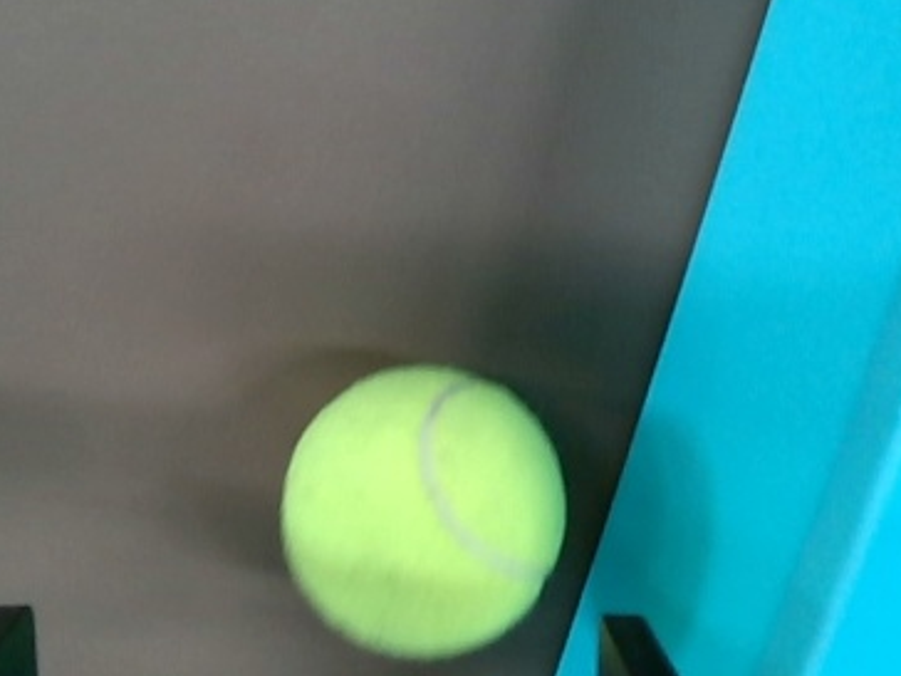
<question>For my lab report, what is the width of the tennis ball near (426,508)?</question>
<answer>Around 6.9 cm across.</answer>
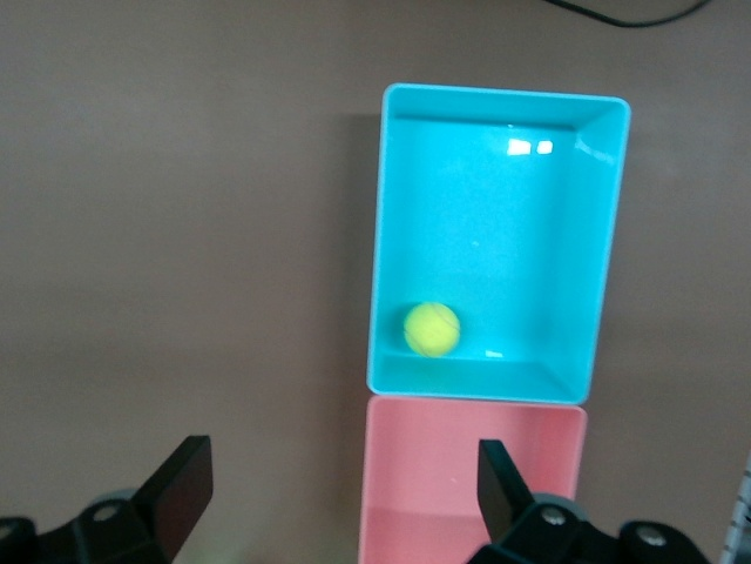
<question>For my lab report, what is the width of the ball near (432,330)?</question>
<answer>Around 6.8 cm across.</answer>
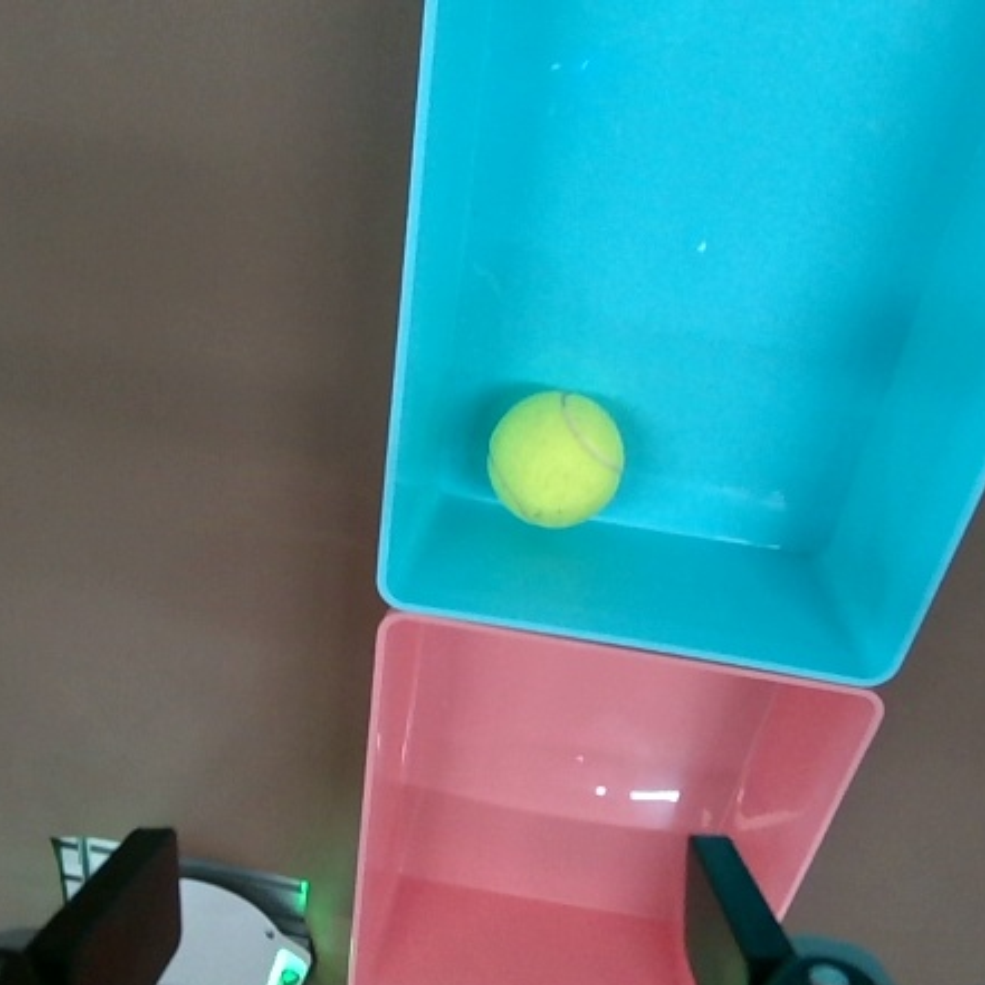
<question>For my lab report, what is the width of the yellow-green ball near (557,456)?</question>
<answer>Around 6.4 cm across.</answer>
